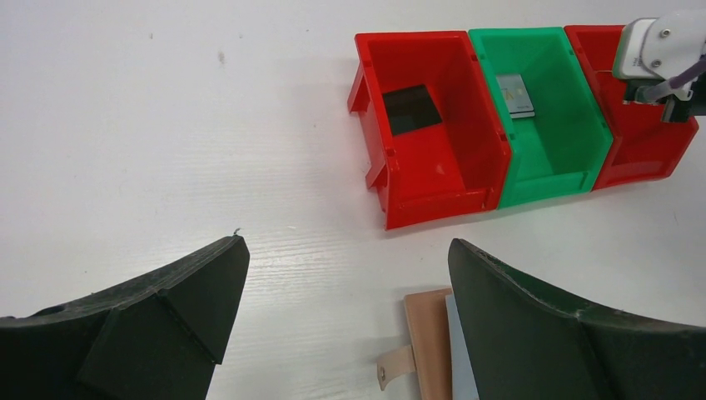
viewer distance to the spot at pixel (133, 319): 7.6 centimetres.
the spot at pixel (36, 364) camera depth: 5.4 centimetres.
depth at the spot at pixel (355, 26): 43.4 centimetres.
more remote of the spot at pixel (625, 42) and the spot at pixel (643, 162): The spot at pixel (643, 162).
straight-line distance the spot at pixel (355, 26) to the spot at pixel (625, 42): 27.9 centimetres.
excess range of the spot at pixel (534, 233) relative to the spot at pixel (433, 353): 9.1 centimetres.
Distance (the spot at pixel (36, 364), the spot at pixel (433, 353)): 29.6 centimetres.
